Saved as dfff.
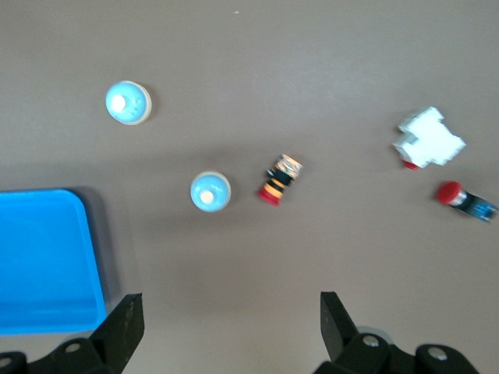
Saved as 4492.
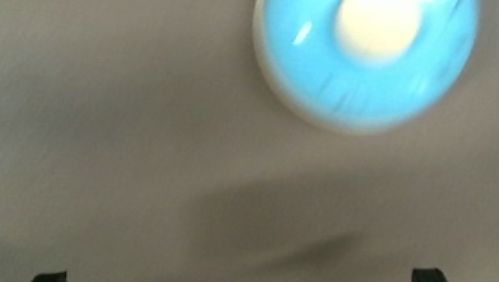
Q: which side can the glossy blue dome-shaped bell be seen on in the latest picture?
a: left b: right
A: b
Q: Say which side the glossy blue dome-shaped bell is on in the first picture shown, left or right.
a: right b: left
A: b
